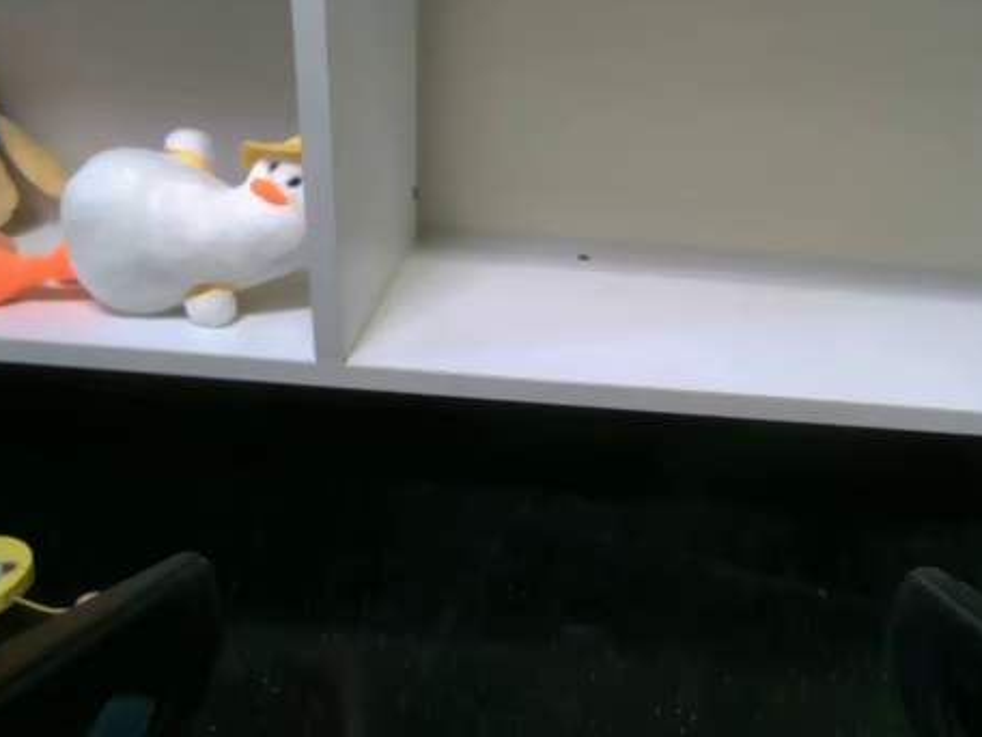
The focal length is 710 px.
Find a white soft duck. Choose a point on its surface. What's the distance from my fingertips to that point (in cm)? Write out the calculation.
Where the fingertips would meet: pixel (563, 565), depth ~ 9.8 cm
White soft duck: pixel (175, 238), depth ~ 34.7 cm
Forward = object depth - fingertip depth = 34.7 - 9.8 = 24.9 cm
Right of the fingertips ~ -19.2 cm
Down from the fingertips ~ -8.8 cm
Distance = sqrt(forward**2 + right**2 + down**2) = sqrt(24.9**2 + (-19.2)**2 + (-8.8)**2) = 32.7 cm
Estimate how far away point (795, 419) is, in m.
0.353
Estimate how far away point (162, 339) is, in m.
0.353
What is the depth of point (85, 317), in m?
0.367
